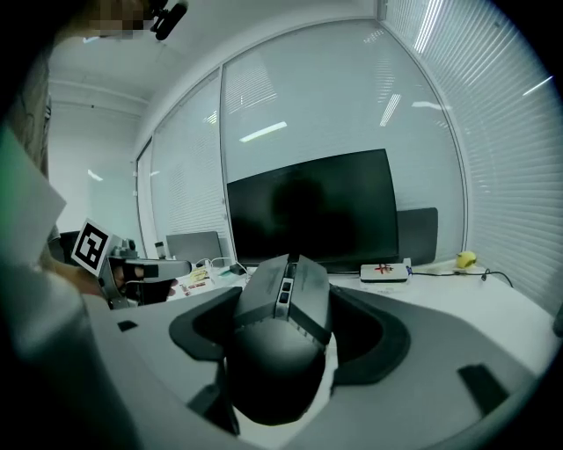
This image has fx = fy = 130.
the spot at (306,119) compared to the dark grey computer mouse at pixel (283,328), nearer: the dark grey computer mouse at pixel (283,328)
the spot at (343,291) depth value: 3 in
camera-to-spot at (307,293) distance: 3 in
